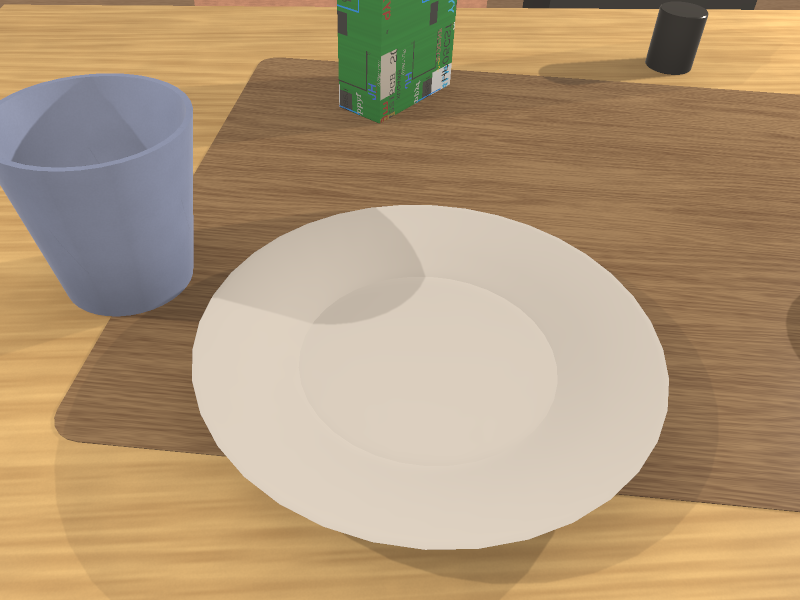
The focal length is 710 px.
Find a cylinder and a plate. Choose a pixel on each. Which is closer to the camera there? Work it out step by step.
Cylinder: pixel (676, 37), depth ≈ 56.5 cm
Plate: pixel (430, 377), depth ≈ 31.8 cm
Comparison: 31.8 < 56.5
Closer to the camera: plate
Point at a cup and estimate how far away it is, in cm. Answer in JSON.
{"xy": [111, 207], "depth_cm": 29.6}
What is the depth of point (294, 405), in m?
0.300
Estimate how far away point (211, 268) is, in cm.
37.6
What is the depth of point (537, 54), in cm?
60.6
